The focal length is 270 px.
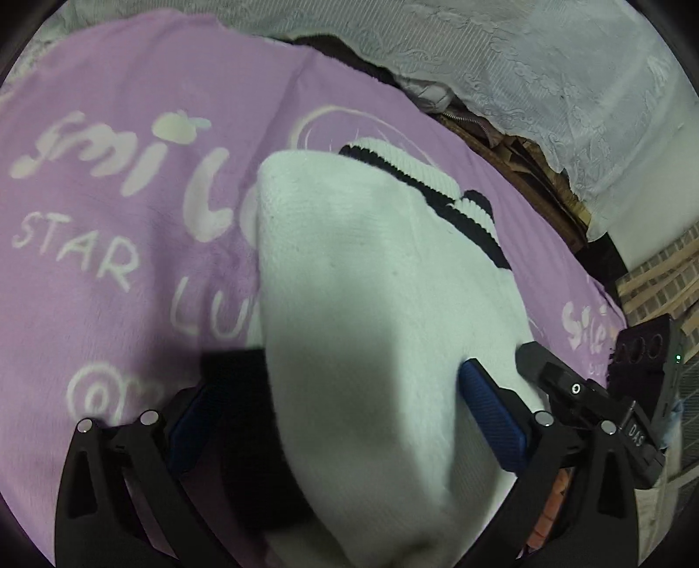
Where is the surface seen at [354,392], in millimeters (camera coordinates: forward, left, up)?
(82, -3, -34)

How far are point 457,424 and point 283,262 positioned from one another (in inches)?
3.63

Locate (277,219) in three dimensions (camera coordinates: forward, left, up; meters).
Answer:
(0.094, 0.026, 0.025)

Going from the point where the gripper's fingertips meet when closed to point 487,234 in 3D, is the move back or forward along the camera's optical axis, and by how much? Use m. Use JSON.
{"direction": "forward", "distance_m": 0.037}

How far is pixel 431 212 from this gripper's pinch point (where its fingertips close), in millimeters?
95

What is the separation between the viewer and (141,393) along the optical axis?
6.6 cm

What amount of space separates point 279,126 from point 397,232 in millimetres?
138

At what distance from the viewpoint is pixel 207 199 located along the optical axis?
116 mm

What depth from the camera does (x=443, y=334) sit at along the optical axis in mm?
103

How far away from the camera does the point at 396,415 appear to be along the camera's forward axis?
82 millimetres

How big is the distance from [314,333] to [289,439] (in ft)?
0.12

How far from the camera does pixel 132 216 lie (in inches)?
3.46

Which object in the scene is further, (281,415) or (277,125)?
(277,125)

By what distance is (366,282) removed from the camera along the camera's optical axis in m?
0.10

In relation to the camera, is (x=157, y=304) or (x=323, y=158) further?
(x=323, y=158)

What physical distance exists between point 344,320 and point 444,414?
0.05 m

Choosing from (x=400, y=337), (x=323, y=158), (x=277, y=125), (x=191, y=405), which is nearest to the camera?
(x=191, y=405)

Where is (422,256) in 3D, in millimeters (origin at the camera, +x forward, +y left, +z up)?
(118, -34, 14)

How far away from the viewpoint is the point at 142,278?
8.3 centimetres

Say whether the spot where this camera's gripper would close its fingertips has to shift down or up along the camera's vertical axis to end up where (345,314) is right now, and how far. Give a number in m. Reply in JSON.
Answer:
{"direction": "up", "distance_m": 0.025}

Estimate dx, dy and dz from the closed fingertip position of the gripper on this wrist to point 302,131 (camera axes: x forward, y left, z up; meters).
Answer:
(0.058, 0.036, 0.160)

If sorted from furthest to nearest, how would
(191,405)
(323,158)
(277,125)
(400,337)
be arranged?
(277,125), (323,158), (400,337), (191,405)

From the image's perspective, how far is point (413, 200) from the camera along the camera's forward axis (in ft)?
0.47

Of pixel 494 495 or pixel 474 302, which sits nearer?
pixel 494 495

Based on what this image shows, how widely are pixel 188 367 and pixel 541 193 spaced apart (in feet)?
2.47

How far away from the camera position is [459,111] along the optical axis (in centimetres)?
40.7

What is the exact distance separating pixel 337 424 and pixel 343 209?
0.266 ft
